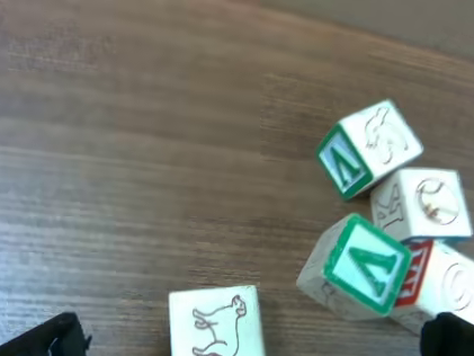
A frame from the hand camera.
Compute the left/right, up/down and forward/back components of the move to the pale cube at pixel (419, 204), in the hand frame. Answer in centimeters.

right 6.8; up 0.4; forward 6.7

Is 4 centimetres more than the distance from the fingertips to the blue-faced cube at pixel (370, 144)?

Nope

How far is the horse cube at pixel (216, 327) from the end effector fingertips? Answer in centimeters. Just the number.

2.9

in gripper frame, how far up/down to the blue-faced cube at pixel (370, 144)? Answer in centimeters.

up 2.5

